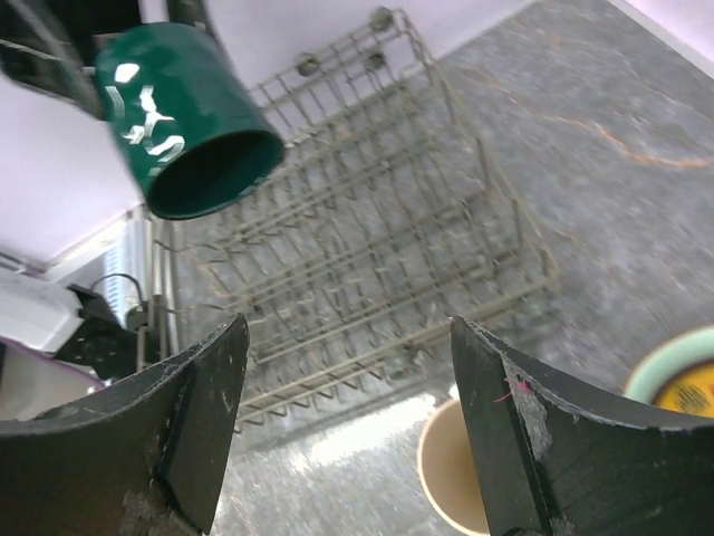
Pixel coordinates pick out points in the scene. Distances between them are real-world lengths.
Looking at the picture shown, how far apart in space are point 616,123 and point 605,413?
517 millimetres

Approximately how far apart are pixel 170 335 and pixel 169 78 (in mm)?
445

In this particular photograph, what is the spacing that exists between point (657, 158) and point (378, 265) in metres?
0.316

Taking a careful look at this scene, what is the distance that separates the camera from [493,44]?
0.606 m

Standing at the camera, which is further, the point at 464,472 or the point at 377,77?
the point at 377,77

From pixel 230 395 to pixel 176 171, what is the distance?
211 mm

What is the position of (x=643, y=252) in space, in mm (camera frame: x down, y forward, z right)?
(-15, 415, 277)

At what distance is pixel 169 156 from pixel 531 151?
1.390ft

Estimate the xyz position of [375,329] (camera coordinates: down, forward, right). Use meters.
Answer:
(0.068, 0.491, 0.023)

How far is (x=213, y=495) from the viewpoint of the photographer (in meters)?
0.111

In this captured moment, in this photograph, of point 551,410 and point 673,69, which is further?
point 673,69

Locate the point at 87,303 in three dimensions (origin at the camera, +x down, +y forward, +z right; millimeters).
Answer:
(40, 502, -311)

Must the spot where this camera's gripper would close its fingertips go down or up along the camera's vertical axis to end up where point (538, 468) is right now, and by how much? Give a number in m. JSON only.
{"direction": "down", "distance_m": 0.017}

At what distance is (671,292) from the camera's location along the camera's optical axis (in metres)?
0.392

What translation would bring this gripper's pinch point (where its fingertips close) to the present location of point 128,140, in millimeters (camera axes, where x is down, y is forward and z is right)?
(-90, 85, -121)

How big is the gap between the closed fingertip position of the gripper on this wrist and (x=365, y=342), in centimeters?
34.6

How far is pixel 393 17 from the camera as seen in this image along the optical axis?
0.604 m

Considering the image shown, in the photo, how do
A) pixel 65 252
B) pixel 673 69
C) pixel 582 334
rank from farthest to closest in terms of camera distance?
pixel 65 252, pixel 673 69, pixel 582 334

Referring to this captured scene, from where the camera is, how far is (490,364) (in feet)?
0.355

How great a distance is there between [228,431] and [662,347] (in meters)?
0.396

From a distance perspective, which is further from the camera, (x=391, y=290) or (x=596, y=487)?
(x=391, y=290)

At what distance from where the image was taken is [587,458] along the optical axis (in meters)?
0.064

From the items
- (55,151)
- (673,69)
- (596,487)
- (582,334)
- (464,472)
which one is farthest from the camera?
(55,151)

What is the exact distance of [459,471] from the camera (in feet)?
1.079

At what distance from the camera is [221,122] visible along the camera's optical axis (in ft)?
0.759

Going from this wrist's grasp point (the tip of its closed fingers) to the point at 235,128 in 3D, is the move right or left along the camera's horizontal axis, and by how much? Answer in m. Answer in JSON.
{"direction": "left", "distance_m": 0.062}

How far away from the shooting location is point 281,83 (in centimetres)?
64.1
